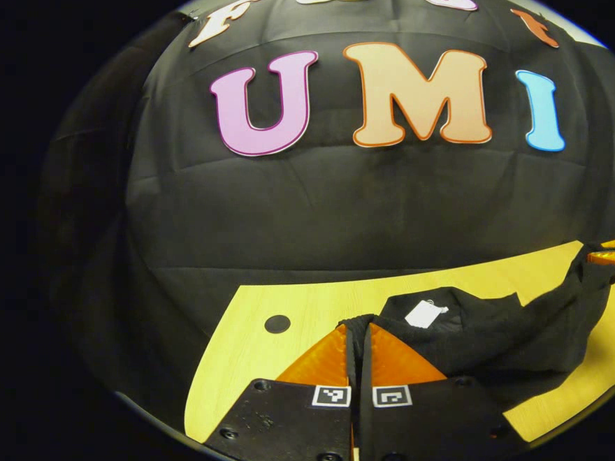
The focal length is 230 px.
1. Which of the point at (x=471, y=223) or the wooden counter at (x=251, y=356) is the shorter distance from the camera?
the wooden counter at (x=251, y=356)
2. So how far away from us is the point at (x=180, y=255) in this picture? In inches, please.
24.0 in
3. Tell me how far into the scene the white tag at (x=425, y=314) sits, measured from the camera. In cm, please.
31.0 cm
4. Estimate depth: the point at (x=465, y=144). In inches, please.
14.0 in
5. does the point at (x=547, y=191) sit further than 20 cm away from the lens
yes
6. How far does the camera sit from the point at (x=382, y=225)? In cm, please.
47.4 cm
